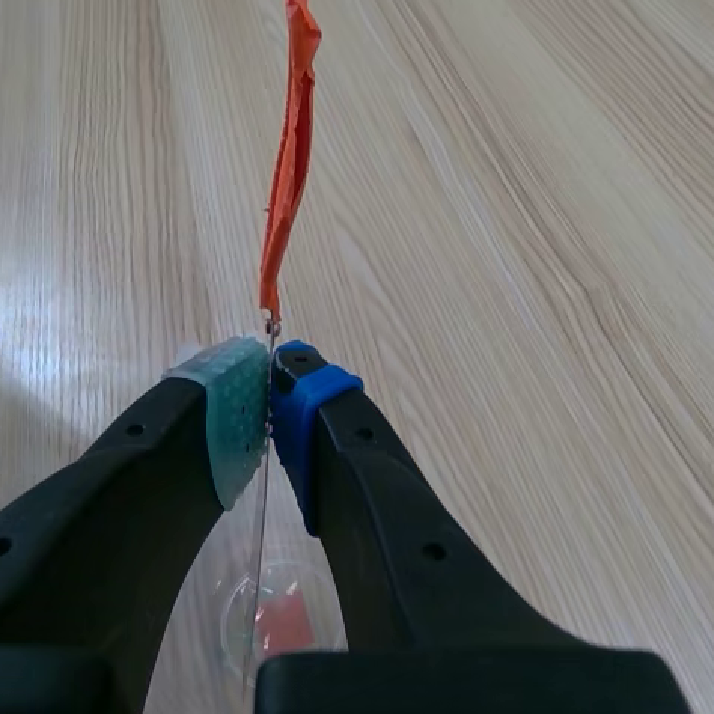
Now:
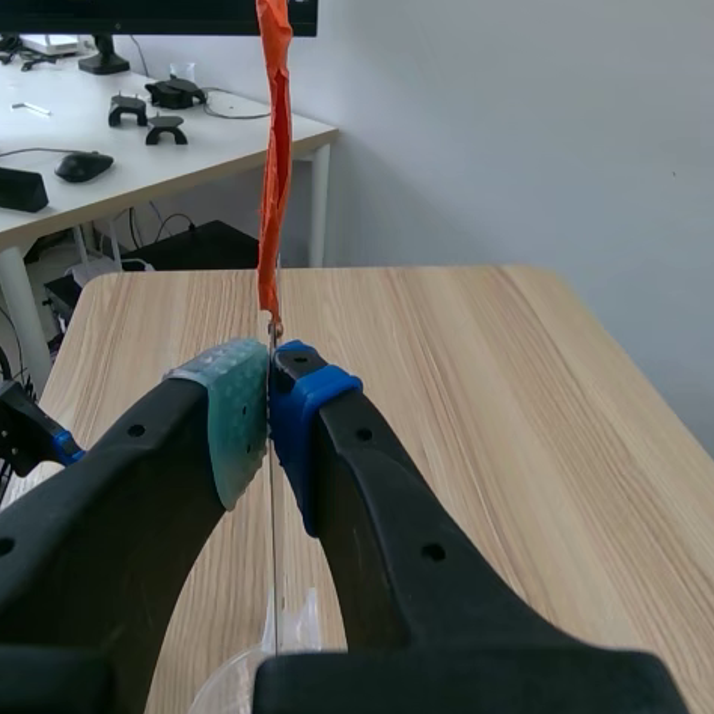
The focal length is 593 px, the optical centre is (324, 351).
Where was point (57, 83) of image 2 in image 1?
out of view
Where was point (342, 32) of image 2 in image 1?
out of view
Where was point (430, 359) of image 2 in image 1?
[404, 21]
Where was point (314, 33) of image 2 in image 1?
out of view
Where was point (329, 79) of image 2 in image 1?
out of view
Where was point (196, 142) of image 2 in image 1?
out of view
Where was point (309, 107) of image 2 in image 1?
out of view
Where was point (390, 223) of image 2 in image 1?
out of view
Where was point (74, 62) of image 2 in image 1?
out of view
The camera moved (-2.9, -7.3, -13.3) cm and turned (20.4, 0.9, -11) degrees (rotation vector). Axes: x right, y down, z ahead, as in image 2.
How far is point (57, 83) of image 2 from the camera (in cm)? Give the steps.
Match in image 1: out of view, so can't triangulate
Depth by eye ≈ 148.3 cm
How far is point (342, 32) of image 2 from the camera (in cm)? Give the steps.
Match in image 1: out of view, so can't triangulate
Depth by eye ≈ 112.7 cm
